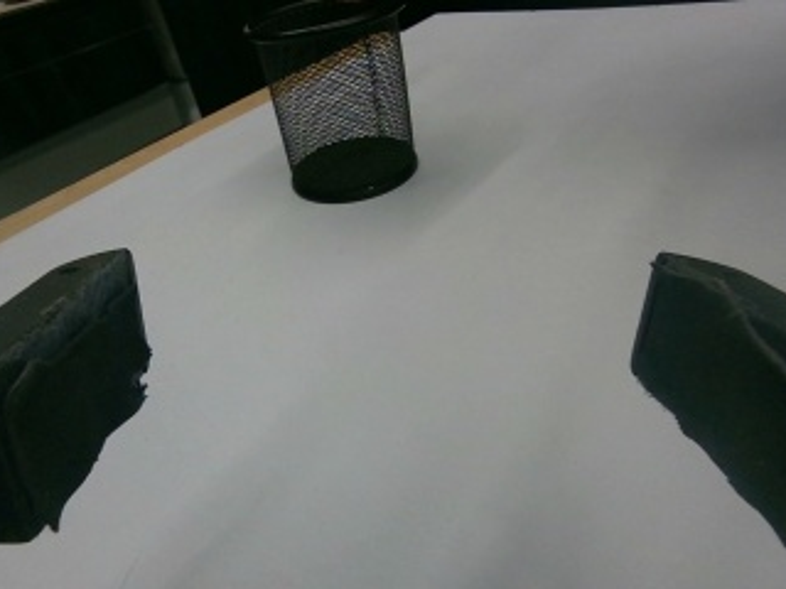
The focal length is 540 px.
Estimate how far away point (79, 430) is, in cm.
7.4
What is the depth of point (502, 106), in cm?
39.8
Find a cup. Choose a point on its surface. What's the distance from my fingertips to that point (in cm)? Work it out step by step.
Where the fingertips would meet: pixel (398, 304), depth ≈ 11.2 cm
Cup: pixel (327, 42), depth ≈ 26.9 cm
Ahead = object depth - fingertip depth = 26.9 - 11.2 = 15.7 cm
Right of the fingertips ≈ -2.2 cm
Down from the fingertips ≈ -12.9 cm
Distance = √(ahead² + right² + down²) = √(15.7² + (-2.2)² + (-12.9)²) = 20.4 cm
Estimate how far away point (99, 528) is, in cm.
17.5
